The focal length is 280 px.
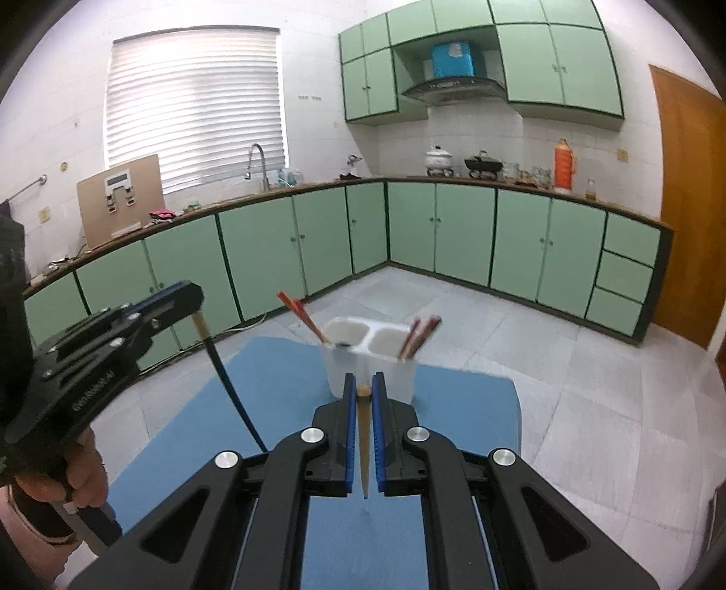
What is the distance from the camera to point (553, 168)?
1.55m

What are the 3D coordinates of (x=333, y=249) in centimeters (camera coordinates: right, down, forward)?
(-21.2, -42.3, 195.9)

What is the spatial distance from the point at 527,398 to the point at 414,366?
0.95 metres

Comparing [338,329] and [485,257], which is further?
[485,257]

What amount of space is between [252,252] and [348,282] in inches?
34.02

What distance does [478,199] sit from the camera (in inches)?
64.24

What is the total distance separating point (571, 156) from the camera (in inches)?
44.00

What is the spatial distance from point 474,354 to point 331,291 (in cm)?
115.6

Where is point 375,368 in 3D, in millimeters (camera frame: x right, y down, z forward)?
(17, 84, 389)

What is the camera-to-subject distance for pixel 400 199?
2101 mm

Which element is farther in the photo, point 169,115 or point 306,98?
point 306,98

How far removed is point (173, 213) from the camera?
115.5 cm

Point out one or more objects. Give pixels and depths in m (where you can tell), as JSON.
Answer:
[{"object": "white two-compartment holder", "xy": [370, 359], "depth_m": 0.381}, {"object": "brown wooden chopstick", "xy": [364, 445]}, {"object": "blue mat", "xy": [282, 386], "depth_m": 0.498}, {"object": "black chopstick", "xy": [227, 390]}]

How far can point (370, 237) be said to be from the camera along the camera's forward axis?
2.21 m

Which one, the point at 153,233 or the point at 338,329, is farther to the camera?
the point at 153,233

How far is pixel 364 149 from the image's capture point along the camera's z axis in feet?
8.28

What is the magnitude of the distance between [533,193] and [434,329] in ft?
5.20

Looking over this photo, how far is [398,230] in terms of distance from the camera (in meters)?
2.25
